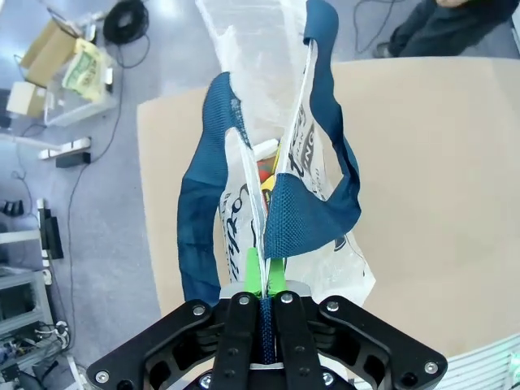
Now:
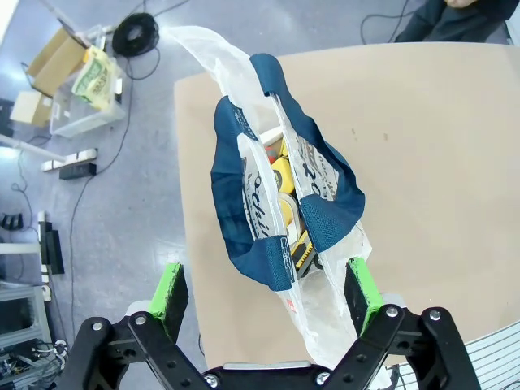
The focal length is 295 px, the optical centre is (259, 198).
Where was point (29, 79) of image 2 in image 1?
[22, 72]
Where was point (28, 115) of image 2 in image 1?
[23, 107]
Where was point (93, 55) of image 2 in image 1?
[82, 48]
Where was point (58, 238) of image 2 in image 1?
[57, 224]
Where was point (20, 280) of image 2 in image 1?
[22, 265]
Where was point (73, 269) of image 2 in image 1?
[71, 254]
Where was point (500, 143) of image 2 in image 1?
[470, 171]
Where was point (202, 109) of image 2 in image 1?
[163, 133]
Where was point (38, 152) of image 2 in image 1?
[33, 144]
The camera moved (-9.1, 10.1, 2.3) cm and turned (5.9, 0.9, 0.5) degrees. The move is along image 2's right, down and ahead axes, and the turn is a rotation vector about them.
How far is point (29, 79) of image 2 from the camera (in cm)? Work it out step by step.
Match in image 1: (22, 72)
Lens distortion: too large to triangulate
Depth: about 143.0 cm
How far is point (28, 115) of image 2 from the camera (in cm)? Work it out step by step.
Match in image 1: (23, 107)
Lens distortion: too large to triangulate
Depth: about 150.7 cm
